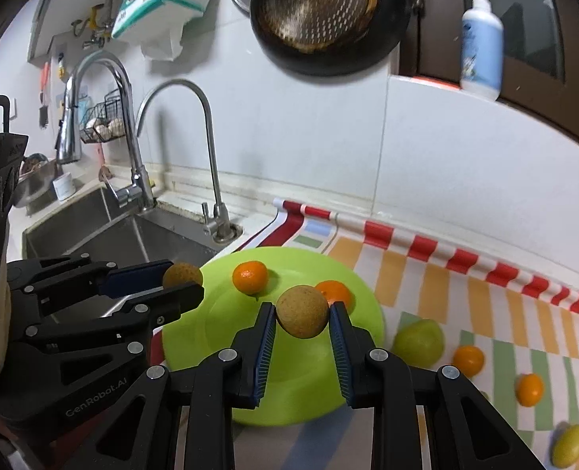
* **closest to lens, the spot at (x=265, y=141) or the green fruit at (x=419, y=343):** The green fruit at (x=419, y=343)
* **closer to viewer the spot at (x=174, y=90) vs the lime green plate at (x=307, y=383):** The lime green plate at (x=307, y=383)
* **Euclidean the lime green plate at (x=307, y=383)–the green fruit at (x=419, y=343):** 10.0 centimeters
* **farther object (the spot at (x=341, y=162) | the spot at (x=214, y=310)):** The spot at (x=341, y=162)
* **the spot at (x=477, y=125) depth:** 21.3 centimeters
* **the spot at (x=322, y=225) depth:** 38.8 centimeters
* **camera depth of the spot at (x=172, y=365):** 17.5 centimeters
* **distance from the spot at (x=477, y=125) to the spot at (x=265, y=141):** 32.3 centimeters
